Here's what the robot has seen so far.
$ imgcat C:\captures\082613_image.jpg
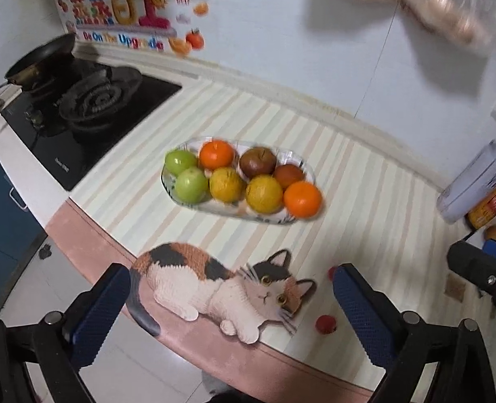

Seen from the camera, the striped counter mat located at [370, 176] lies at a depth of 49 cm.
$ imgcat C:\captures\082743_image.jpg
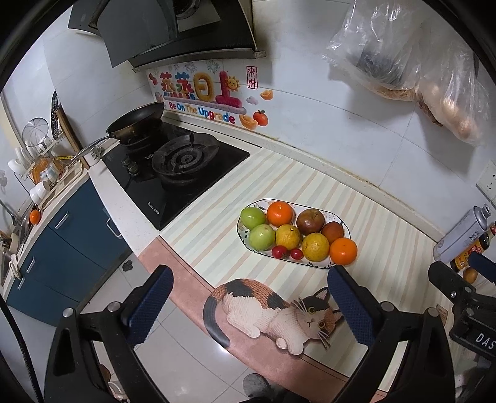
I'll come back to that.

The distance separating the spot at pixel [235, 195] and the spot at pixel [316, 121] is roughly 32 cm.
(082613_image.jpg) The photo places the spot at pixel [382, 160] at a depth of 52 cm.
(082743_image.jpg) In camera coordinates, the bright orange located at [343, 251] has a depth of 35 cm.
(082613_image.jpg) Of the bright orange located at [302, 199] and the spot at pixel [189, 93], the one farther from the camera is the spot at pixel [189, 93].
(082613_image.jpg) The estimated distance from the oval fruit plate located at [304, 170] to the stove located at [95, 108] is 53 cm.
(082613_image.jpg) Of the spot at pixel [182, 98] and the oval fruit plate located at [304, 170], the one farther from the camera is the spot at pixel [182, 98].
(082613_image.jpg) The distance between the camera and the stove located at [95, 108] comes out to 52 cm.
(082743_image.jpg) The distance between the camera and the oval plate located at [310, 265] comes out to 38 cm.
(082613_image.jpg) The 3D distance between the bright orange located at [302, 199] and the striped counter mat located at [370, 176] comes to 23 cm.
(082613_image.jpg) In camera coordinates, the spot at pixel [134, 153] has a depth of 48 cm.
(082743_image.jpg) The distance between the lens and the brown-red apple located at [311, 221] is 41 cm.
